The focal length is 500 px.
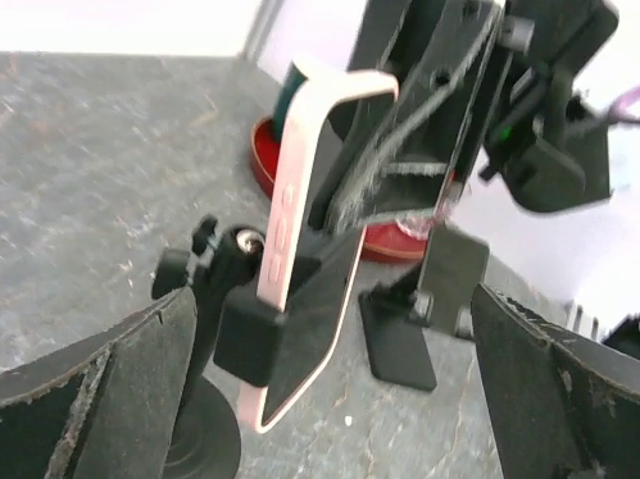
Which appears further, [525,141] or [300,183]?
[525,141]

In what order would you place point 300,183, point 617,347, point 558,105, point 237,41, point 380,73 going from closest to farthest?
point 300,183, point 380,73, point 558,105, point 617,347, point 237,41

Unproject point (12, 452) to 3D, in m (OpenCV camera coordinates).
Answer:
(-0.040, 0.028, 0.067)

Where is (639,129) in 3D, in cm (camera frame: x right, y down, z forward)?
(20.0, -6.9, 30.4)

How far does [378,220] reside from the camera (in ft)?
0.720

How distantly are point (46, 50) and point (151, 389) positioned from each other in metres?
0.644

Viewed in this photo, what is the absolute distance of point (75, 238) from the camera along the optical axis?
1.388 ft

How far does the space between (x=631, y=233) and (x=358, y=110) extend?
68.6cm

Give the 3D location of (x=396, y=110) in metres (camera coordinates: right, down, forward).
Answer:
(0.031, -0.052, 0.200)

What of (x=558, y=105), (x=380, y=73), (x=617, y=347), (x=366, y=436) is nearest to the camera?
(x=380, y=73)

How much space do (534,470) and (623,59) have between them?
0.733m

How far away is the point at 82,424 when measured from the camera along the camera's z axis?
0.085 meters

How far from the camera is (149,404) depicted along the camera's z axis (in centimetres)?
11.4

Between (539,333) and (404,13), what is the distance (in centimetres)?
16.6

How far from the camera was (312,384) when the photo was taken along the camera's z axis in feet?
1.388

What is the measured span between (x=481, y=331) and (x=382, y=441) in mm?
311

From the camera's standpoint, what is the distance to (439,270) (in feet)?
1.468

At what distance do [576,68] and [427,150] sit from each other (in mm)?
134

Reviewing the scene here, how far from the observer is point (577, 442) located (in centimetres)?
8.2

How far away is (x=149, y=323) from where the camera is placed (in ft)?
0.375

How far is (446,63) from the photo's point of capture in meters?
0.205

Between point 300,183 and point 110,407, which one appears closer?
point 110,407

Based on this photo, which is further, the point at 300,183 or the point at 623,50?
the point at 623,50
